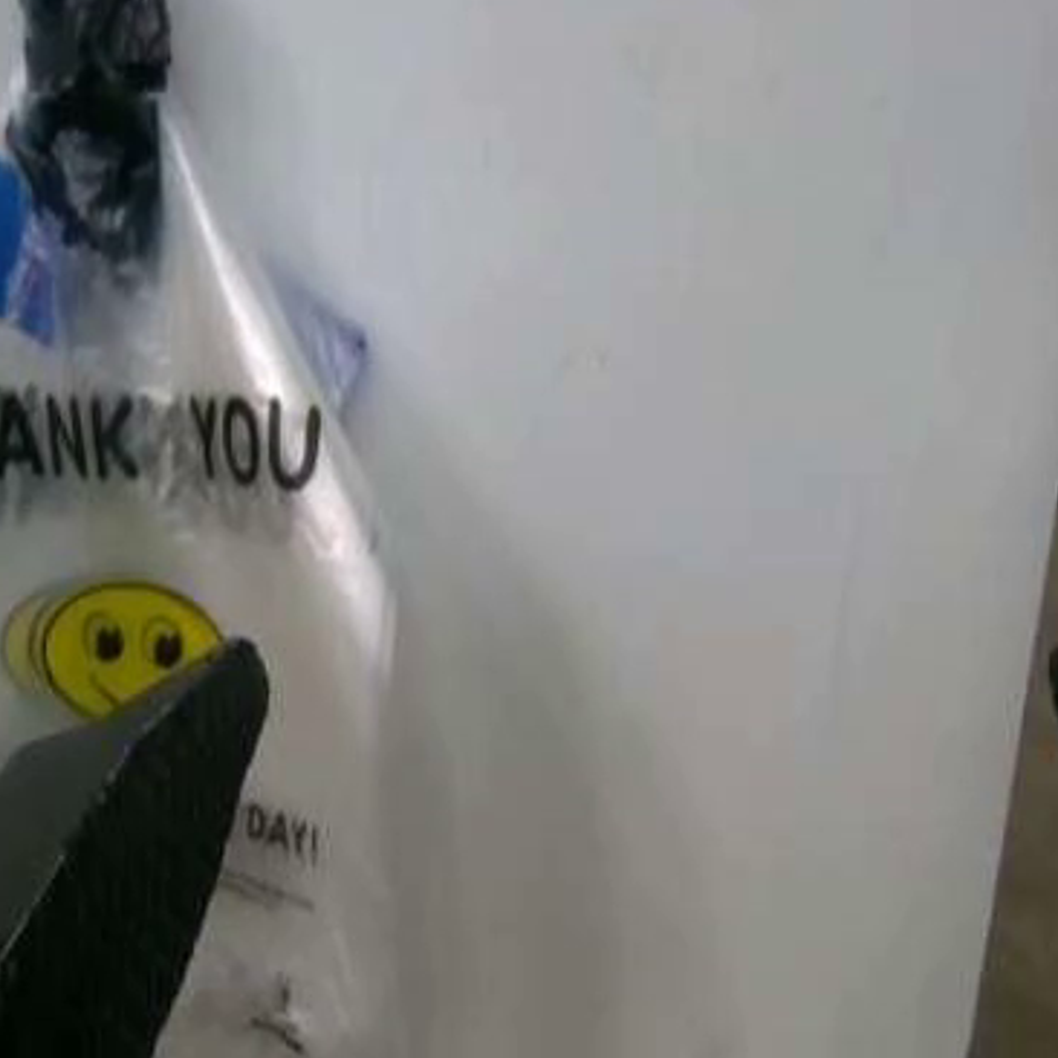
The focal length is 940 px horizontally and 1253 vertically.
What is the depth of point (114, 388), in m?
0.45
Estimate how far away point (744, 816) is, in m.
0.56
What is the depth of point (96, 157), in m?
0.42
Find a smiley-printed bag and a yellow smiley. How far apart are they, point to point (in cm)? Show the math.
Smiley-printed bag: at (47, 466), depth ≈ 45.6 cm
Yellow smiley: at (91, 646), depth ≈ 47.6 cm
Difference across the image ≈ 6.7 cm
Depth difference = 47.6 - 45.6 = 2.0 cm
Total distance = √(difference across the image² + depth difference²) = √(6.7² + 2.0²) = 7.0 cm
